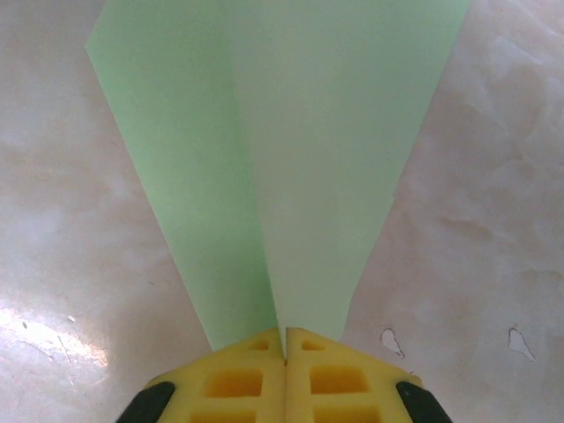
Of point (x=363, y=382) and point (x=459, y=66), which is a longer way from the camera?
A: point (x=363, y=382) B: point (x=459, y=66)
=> B
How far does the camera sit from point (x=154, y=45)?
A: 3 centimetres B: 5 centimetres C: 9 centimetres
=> C
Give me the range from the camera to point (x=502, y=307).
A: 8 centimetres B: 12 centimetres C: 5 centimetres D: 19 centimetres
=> B
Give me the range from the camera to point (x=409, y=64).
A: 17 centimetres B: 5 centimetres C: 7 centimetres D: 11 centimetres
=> D
